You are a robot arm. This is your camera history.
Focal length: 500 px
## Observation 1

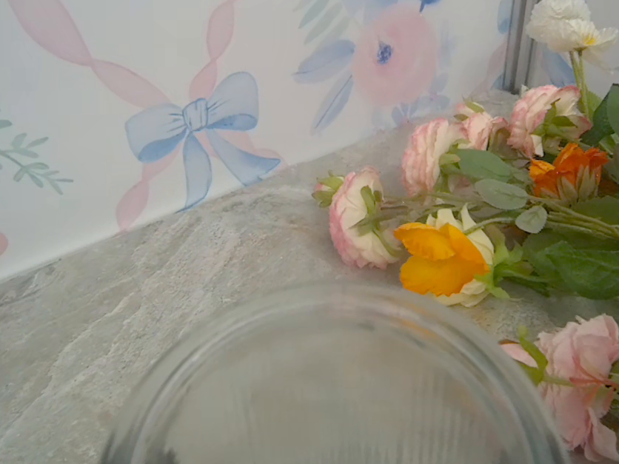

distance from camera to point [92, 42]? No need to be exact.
43 cm
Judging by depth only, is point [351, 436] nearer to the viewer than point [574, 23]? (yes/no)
Yes
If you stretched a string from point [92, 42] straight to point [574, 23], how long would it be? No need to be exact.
46 cm
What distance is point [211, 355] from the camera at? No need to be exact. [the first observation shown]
9 cm
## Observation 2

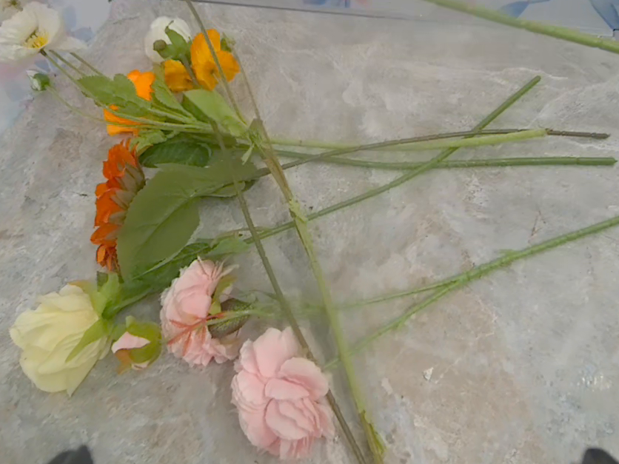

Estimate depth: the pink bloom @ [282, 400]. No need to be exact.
31 cm
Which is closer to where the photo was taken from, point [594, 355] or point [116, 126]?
Point [594, 355]
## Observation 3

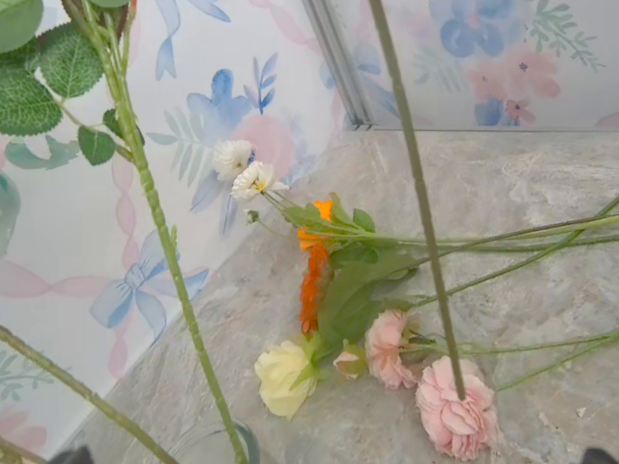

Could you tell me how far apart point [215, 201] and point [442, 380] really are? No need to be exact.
48 cm
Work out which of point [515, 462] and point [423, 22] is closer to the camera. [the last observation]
Point [515, 462]
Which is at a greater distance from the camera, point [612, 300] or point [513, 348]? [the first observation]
Point [612, 300]
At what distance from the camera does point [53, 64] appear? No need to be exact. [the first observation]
42 cm
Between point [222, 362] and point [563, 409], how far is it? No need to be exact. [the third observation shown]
38 cm
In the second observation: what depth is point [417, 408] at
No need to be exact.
34 cm
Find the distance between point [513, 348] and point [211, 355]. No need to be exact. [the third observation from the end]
22 cm
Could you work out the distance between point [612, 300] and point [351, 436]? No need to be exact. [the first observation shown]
36 cm
